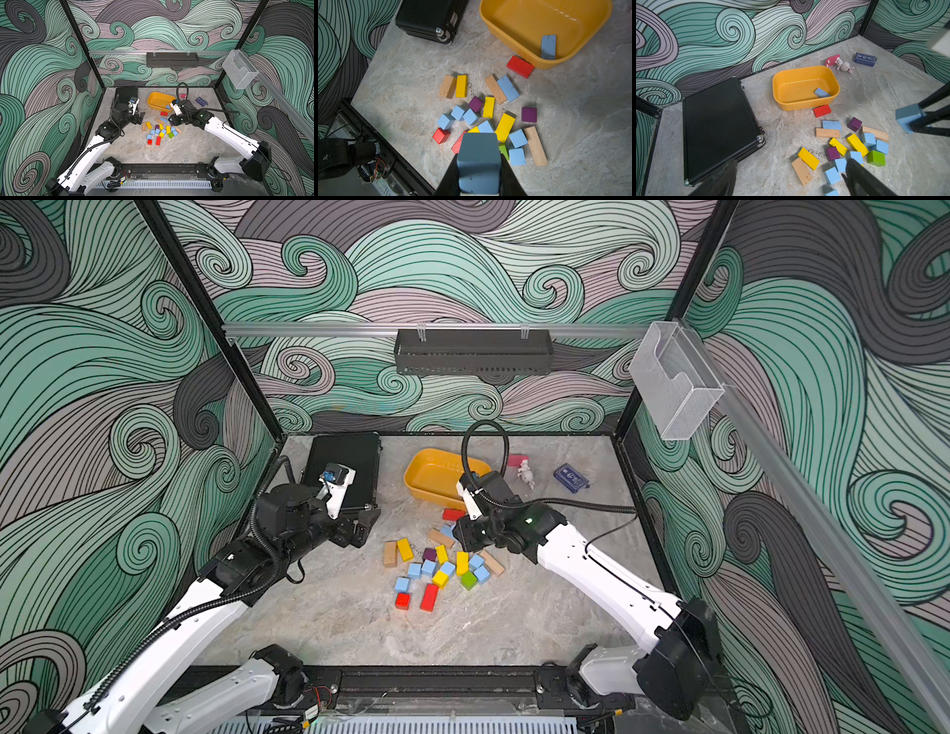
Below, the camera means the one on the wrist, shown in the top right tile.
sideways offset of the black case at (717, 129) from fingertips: Left 22.4 cm
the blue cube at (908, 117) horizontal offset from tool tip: Right 18.1 cm
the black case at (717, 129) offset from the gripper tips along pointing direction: 20.0 cm
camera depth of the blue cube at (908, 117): 17.0 cm
